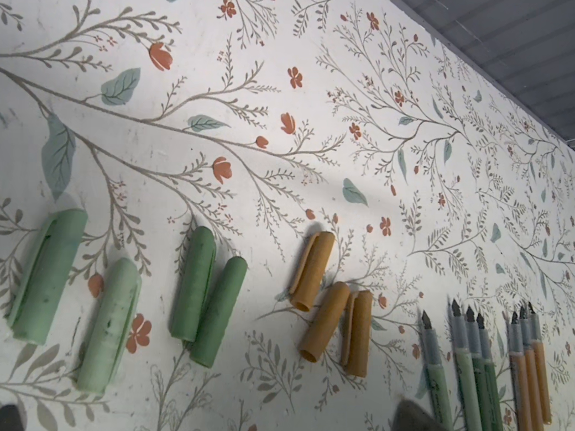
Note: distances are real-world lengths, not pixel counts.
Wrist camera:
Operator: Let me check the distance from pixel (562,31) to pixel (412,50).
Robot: 0.249 metres
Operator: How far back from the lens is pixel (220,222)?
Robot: 0.223 metres
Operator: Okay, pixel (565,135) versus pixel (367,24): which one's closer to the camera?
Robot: pixel (367,24)
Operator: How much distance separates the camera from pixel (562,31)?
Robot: 0.560 metres
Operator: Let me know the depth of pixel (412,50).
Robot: 0.437 metres
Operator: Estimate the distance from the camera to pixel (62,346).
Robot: 0.150 metres
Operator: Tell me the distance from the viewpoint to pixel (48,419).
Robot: 0.142 metres
